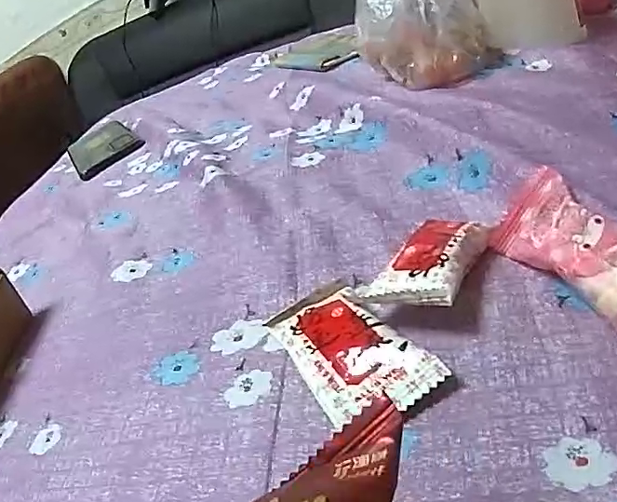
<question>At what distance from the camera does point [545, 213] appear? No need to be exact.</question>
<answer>about 20 cm</answer>
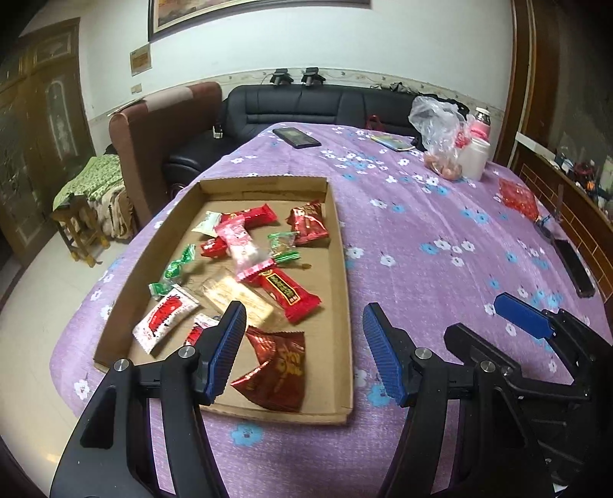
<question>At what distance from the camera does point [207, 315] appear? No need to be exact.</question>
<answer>about 21 cm</answer>
